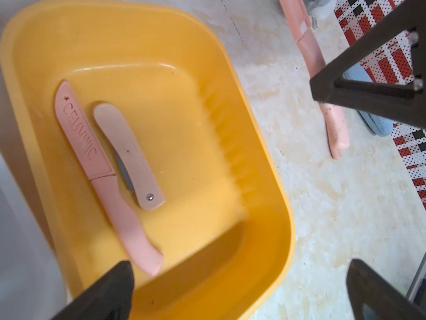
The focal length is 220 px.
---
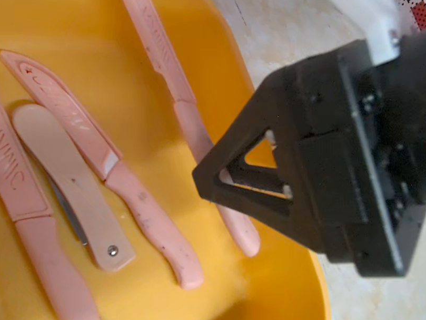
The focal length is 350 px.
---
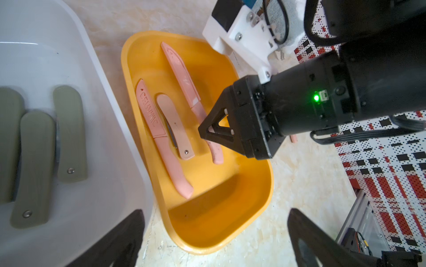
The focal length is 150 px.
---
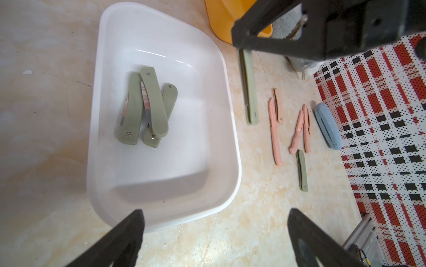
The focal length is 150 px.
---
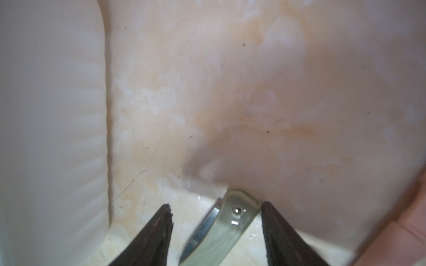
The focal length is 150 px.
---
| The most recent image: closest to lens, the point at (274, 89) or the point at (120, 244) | The point at (274, 89) |
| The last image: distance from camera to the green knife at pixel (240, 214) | 10 centimetres |
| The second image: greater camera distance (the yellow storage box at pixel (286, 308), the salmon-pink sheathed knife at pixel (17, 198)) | The yellow storage box |
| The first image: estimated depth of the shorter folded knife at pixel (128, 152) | 21 centimetres |
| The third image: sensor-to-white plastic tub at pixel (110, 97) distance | 14 centimetres |
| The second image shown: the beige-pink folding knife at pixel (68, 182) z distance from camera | 20 centimetres |
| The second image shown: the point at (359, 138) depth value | 10 centimetres |
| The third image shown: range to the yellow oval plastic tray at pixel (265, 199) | 21 centimetres |
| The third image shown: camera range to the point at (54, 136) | 15 centimetres |
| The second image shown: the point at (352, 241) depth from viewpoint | 11 centimetres |
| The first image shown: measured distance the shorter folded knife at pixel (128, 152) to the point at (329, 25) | 51 centimetres |
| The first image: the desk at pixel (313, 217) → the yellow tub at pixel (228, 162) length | 15 centimetres |
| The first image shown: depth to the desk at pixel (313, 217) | 30 centimetres |
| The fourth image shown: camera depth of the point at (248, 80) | 16 centimetres |
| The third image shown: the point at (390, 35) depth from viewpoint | 9 centimetres |
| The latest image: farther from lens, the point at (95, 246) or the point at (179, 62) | The point at (95, 246) |
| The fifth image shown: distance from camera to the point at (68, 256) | 10 centimetres |
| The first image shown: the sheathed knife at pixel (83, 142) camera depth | 20 centimetres |
